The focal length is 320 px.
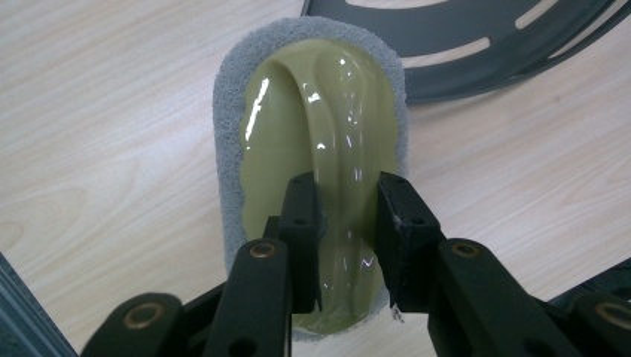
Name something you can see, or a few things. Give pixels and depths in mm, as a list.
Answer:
- dark grey corner shelf (476,37): 230 mm

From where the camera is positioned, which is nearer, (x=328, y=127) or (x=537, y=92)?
(x=328, y=127)

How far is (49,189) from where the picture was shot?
21.8cm

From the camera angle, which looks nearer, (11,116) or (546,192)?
(11,116)

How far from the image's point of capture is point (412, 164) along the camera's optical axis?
0.240 m

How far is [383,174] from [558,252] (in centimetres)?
24.4

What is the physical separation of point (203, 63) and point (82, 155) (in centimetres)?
10.3

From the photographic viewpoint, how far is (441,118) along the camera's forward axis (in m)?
0.237

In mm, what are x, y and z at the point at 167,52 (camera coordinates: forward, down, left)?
(213, -84, 98)

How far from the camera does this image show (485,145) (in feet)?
0.796

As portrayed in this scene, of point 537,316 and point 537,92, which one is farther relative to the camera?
point 537,92

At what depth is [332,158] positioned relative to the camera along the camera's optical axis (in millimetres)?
97

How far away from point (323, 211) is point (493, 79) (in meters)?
0.203

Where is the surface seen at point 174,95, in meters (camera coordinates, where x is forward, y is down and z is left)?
(0.217, -0.056, 0.095)

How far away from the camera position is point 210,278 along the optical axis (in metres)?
0.239

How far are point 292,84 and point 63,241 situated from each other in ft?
0.723

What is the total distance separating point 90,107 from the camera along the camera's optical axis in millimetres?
213

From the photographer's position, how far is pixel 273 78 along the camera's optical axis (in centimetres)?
10.5
